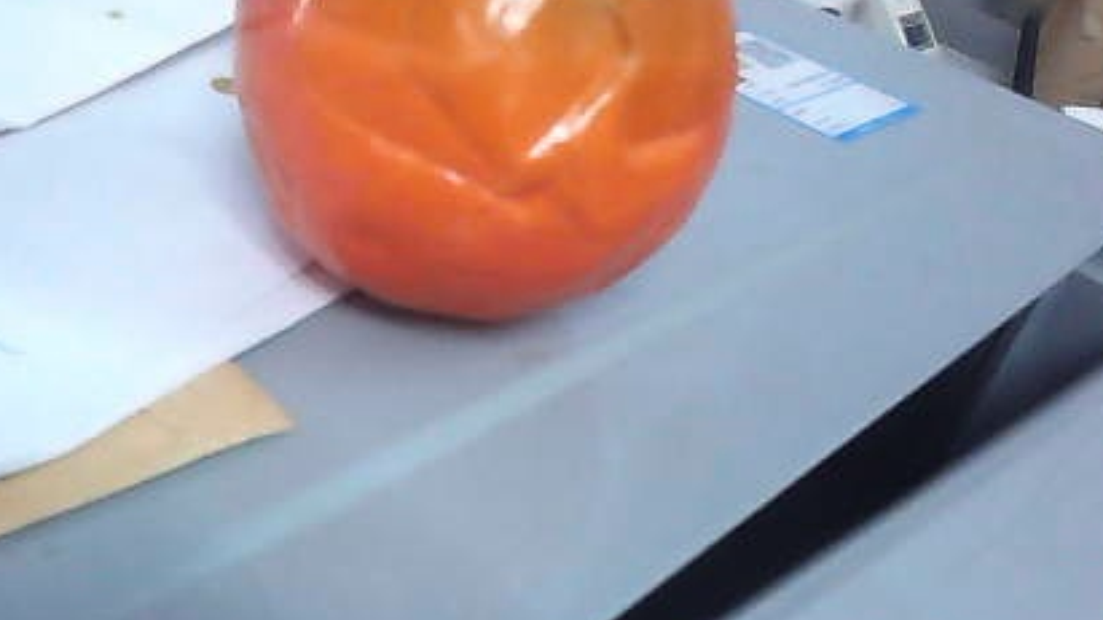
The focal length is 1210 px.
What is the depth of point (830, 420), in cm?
19.9
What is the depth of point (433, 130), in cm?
16.0
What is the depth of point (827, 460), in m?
0.194
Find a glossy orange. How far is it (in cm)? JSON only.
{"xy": [484, 49], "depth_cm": 15.4}
